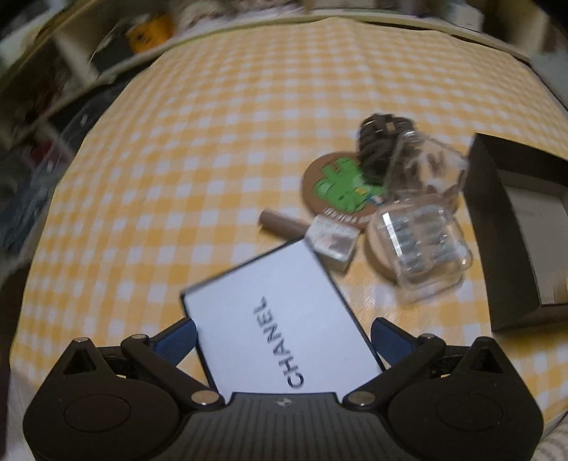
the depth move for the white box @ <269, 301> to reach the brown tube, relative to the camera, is farther
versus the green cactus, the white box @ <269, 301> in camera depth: closer
